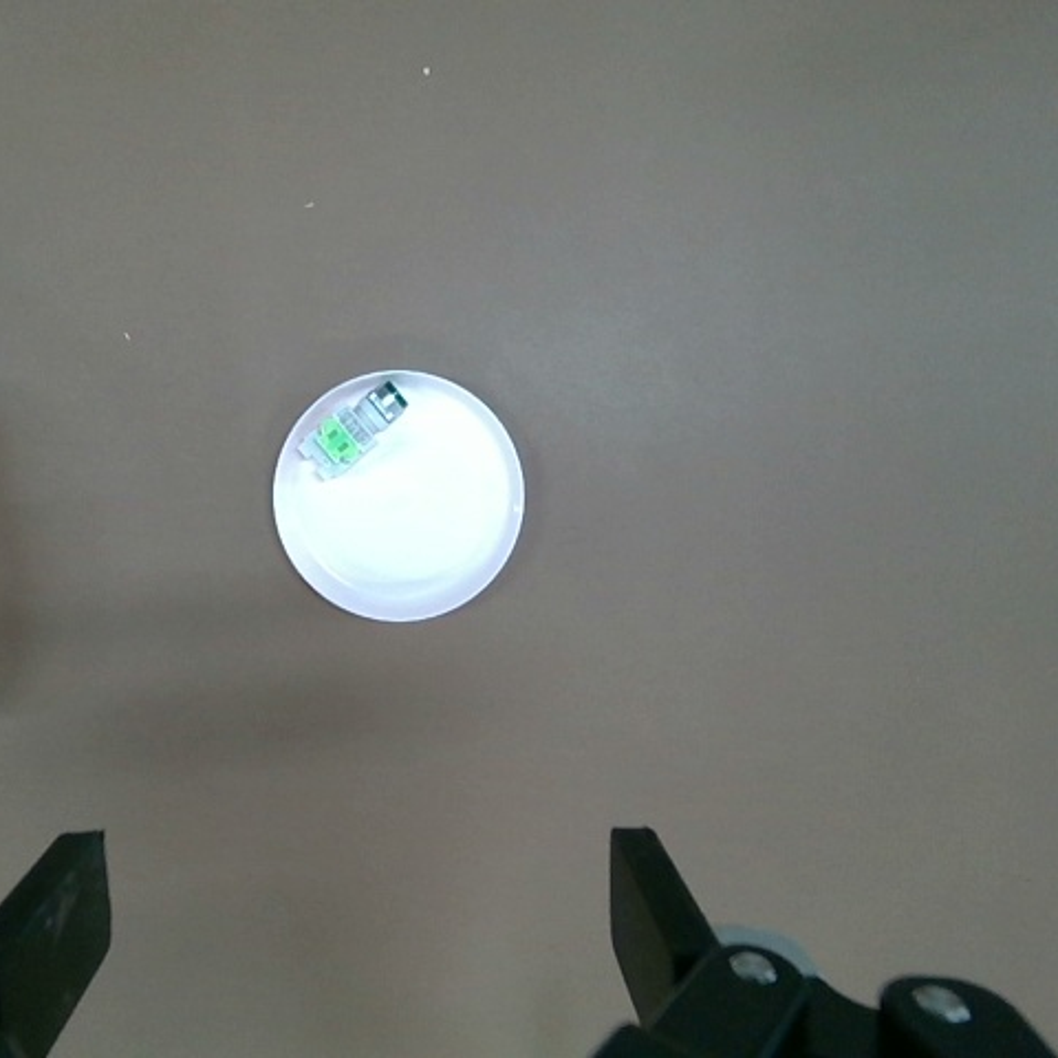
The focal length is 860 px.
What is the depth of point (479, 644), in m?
0.656
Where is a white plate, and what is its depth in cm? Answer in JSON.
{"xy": [402, 538], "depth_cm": 64.5}
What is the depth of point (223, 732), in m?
0.665
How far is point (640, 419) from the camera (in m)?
0.640
